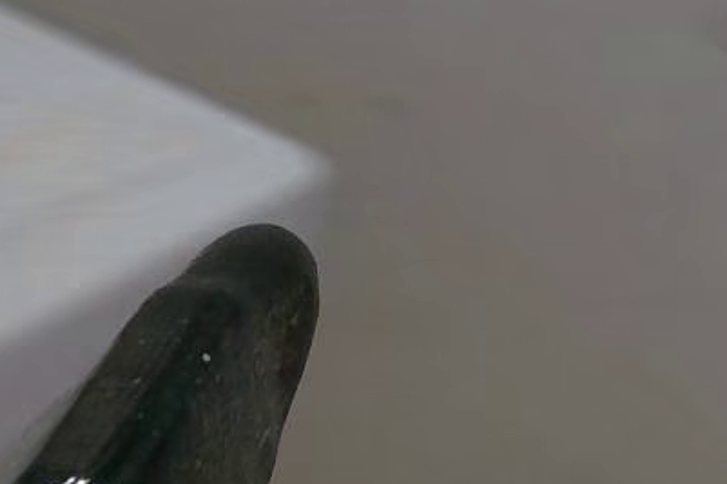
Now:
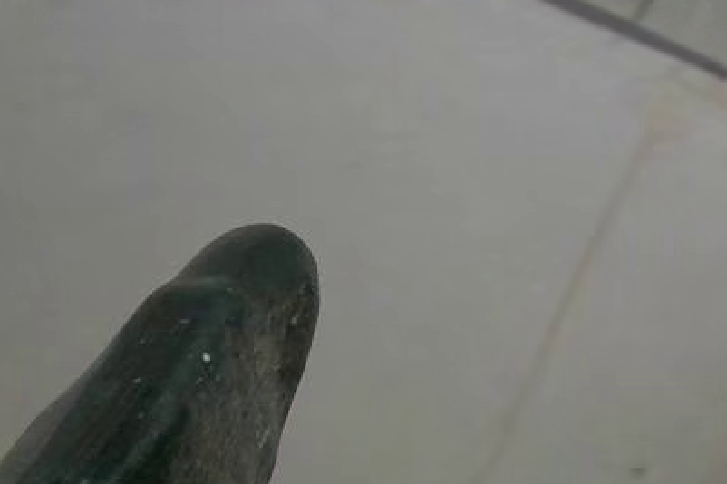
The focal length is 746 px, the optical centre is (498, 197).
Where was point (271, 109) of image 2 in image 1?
[619, 234]
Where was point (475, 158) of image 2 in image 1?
out of view
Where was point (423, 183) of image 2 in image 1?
out of view
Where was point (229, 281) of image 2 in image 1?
on the gripper
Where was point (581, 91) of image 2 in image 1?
out of view
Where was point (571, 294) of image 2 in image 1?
out of view
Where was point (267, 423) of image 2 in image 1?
on the gripper
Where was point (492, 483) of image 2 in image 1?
out of view
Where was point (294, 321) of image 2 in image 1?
on the gripper
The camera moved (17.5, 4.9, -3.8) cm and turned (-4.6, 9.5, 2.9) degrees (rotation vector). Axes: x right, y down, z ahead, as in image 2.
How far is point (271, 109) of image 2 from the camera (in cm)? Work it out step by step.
Same point in image 1: (619, 234)
Lens distortion: small
Corrected for the turn = (619, 234) rotated by (4.6, -9.5, -2.9) degrees = (494, 171)
Disparity in x = 494 − 271 = 223 px
Pixels from centre = 494 − 498 = -4 px
Depth = (focal length × move right − pixels from centre × move ahead) ÷ disparity = (746 × 17.5 − (-4) × (-3.8)) ÷ 223 = (13055 − 15.2) ÷ 223 = 13039.8 ÷ 223 = 58.5 cm
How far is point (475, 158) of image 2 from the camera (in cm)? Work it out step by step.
Same point in image 1: out of view, so can't triangulate
Depth ≈ 57.5 cm
